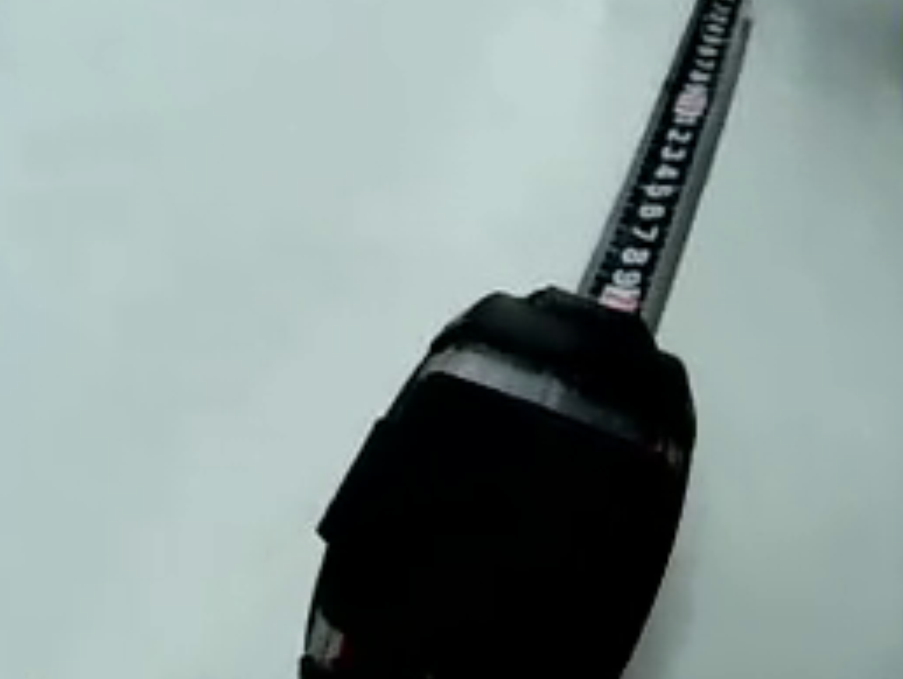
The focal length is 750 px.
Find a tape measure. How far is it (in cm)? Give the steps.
Position in the image: (502, 544)
Endpoints: (347, 477), (644, 625)
Span in pixels = √((644 − 347)² + (625 − 477)²) = 332 px
Real span ≈ 4.3 cm
Depth = focal length × real span ÷ span in pixels = 750 × 4.3 ÷ 332 = 9.7 cm
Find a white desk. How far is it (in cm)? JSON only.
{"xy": [78, 229], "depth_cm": 21.9}
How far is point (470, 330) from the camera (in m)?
0.104
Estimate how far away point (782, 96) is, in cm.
27.6
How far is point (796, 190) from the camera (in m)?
0.245
